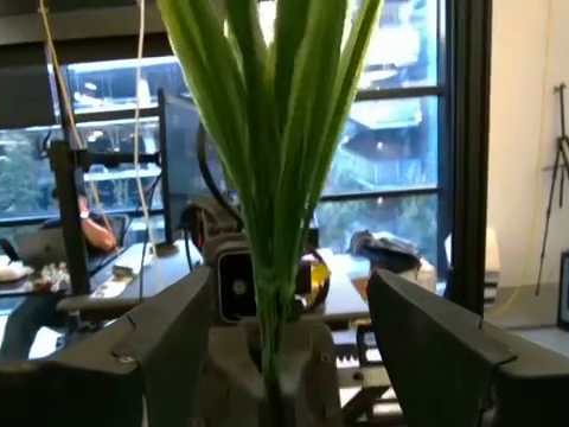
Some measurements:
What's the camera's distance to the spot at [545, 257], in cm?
319.6 cm
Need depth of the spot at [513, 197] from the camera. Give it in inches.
122.7 in
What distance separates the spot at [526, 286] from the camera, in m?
3.262 m
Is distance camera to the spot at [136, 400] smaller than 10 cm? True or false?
True
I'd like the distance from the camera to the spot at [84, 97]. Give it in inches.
123.5 in
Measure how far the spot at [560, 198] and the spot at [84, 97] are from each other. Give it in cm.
393.6 cm
